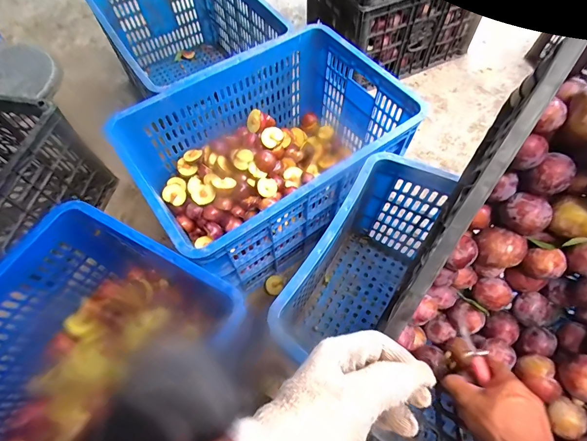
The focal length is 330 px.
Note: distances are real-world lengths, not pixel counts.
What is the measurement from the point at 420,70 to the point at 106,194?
1.112 m

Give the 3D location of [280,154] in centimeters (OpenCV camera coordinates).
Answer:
(-3.2, -16.3, 81.4)

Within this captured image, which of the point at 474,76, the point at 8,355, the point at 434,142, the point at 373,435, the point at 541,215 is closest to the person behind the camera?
the point at 373,435

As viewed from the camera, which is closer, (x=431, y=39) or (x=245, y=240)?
(x=245, y=240)

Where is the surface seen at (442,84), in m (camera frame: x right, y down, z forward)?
(0.514, -0.471, 1.130)

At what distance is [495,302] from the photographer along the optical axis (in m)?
0.500

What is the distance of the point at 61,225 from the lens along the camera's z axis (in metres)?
0.540

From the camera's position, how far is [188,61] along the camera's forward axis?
1.246 m

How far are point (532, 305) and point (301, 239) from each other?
0.428 meters

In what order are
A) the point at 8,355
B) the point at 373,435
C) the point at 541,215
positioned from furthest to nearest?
1. the point at 8,355
2. the point at 541,215
3. the point at 373,435

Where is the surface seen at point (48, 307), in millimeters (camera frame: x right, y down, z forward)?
(-454, 161, 605)

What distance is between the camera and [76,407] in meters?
0.749

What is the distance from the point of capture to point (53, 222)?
0.528 metres

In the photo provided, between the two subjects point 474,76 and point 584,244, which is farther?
point 474,76

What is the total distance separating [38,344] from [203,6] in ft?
3.758

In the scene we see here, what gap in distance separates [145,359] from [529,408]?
2.675 feet

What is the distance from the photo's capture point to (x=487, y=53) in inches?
46.34

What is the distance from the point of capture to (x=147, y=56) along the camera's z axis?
3.745 feet

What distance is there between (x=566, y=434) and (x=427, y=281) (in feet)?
1.086

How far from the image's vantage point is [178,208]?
76.0 centimetres

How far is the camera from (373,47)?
99.4 centimetres

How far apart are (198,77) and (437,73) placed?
0.874 metres

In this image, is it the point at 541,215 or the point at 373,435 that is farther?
the point at 541,215
